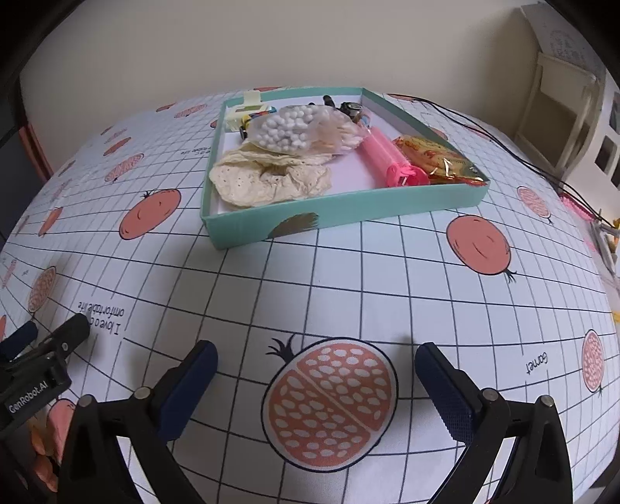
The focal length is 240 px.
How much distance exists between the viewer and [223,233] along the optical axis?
13.7cm

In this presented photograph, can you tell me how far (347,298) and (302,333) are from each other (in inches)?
1.26

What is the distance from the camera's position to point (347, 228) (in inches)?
6.33

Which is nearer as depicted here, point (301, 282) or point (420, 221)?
point (301, 282)

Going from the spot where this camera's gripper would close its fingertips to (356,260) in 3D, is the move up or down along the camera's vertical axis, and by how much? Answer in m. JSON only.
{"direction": "up", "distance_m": 0.044}

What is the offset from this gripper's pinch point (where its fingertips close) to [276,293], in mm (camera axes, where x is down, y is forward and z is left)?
(-25, 4, 22)

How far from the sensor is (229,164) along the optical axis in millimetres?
151

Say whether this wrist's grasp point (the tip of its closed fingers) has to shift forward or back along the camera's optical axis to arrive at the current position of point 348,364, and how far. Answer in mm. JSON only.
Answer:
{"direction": "back", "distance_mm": 18}

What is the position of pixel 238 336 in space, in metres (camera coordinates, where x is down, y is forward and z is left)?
(0.033, 0.119, 0.040)

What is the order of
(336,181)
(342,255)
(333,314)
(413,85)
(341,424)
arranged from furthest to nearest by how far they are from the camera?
(413,85) → (336,181) → (342,255) → (333,314) → (341,424)

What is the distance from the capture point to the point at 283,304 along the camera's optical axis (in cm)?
12.9

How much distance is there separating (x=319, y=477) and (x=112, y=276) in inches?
7.70

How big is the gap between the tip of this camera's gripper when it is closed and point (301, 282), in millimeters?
33

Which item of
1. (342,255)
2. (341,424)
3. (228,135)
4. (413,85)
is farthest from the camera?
(413,85)

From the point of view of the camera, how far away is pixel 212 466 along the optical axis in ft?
0.260

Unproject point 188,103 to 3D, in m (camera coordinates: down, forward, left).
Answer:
(-0.408, 0.406, 0.303)

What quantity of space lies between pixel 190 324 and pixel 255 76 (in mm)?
567

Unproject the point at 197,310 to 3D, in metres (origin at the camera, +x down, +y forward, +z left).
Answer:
(0.022, 0.126, 0.068)

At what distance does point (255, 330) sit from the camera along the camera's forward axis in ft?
0.396

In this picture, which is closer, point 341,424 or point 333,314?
point 341,424

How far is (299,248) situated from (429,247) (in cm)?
8.9

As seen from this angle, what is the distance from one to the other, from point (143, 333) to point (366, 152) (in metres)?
0.239

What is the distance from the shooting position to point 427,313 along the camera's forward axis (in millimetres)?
125

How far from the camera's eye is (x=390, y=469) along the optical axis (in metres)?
0.080

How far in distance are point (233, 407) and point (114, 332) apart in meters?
0.100

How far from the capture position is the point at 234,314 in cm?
12.6

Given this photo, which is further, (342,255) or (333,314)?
(342,255)
